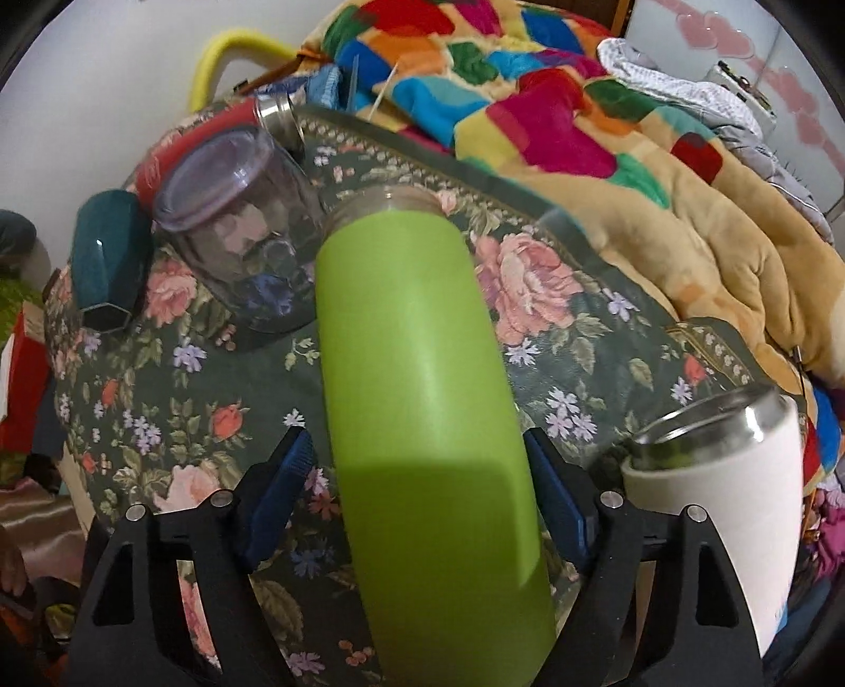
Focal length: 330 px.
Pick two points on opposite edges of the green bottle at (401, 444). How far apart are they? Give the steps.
True size: about 5.0 cm
Edges: (333, 456), (518, 425)
Apparent size = sqrt((518 - 333)^2 + (456 - 425)^2) = 188 px
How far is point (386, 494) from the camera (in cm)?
7.1
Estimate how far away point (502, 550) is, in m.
0.065
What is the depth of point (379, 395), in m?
0.078
